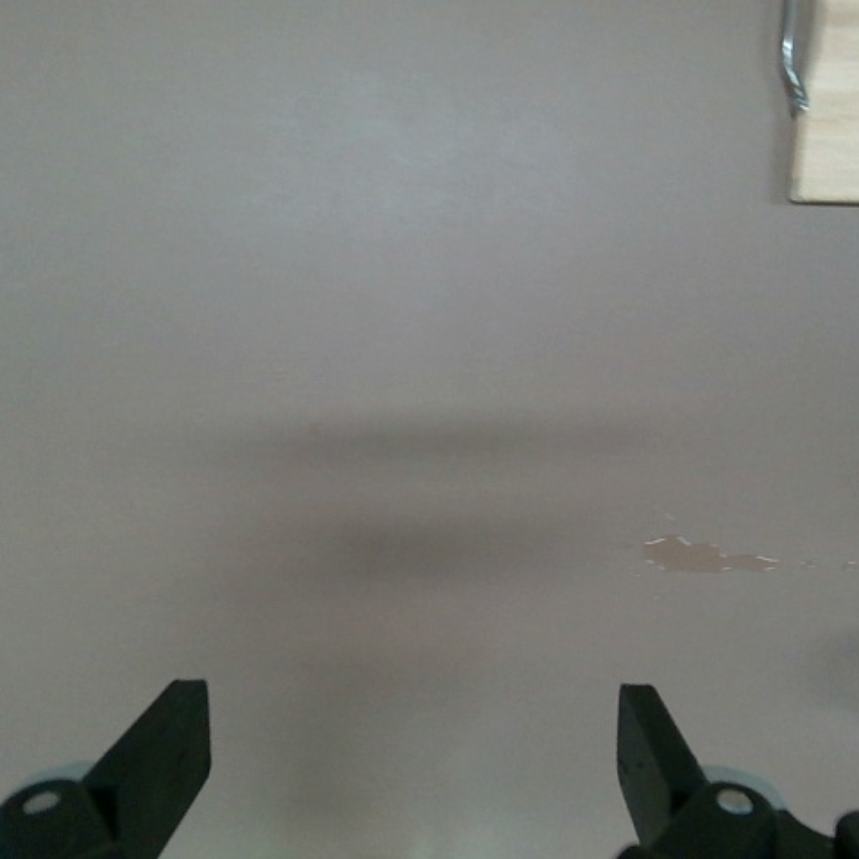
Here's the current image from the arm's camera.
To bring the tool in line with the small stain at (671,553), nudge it right.
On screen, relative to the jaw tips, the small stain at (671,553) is higher.
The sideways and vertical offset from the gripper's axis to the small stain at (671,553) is 7 inches to the right and 3 inches down.
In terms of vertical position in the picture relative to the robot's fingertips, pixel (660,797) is further down.
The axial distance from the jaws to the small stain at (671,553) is 16 inches.
